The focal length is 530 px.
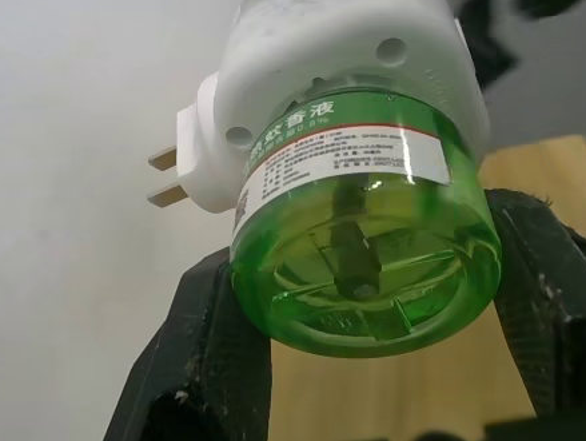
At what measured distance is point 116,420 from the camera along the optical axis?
6.7cm

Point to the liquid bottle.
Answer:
(365, 239)

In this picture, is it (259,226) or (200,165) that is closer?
(259,226)

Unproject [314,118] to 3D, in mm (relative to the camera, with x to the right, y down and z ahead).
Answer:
(3, -16, 83)

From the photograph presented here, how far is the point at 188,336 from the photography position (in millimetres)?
73

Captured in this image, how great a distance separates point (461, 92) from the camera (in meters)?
0.092

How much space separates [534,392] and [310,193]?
43mm

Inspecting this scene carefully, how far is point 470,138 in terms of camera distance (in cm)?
9.9

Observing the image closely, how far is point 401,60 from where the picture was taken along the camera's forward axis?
0.287 feet

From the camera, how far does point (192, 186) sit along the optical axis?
0.370ft

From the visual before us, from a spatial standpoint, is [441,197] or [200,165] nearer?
[441,197]

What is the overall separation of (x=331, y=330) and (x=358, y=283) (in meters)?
0.011

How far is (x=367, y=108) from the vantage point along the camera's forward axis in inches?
3.22

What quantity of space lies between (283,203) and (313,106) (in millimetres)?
20

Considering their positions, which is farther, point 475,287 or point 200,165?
point 200,165

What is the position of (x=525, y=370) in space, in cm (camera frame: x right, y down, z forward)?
(3.5, 2.3, 7.7)

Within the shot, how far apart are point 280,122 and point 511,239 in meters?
0.042

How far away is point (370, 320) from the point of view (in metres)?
0.086
